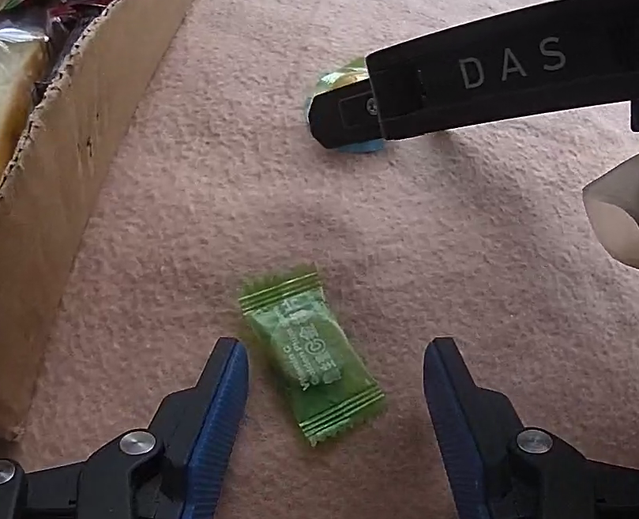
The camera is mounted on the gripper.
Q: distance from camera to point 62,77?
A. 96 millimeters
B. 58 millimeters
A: A. 96 millimeters
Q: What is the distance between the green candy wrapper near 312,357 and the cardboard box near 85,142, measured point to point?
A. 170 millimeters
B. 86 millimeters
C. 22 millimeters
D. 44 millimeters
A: B. 86 millimeters
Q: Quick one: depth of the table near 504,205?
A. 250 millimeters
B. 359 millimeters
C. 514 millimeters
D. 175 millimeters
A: D. 175 millimeters
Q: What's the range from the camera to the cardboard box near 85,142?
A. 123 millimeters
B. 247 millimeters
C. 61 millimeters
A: A. 123 millimeters
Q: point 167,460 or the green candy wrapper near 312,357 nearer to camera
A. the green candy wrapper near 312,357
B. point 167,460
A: B. point 167,460
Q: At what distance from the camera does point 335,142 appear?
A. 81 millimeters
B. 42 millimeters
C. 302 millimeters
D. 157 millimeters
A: D. 157 millimeters
